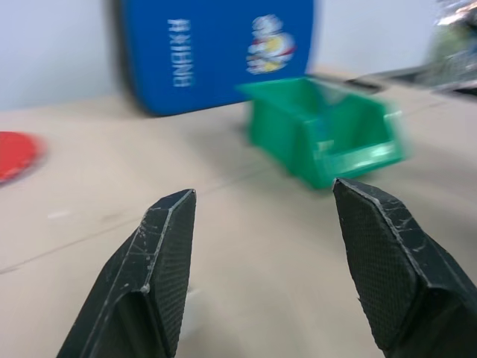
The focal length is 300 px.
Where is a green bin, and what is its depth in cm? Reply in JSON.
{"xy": [303, 130], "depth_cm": 26.8}
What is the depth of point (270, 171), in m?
0.331
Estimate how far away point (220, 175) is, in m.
0.323
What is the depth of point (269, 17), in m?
0.471
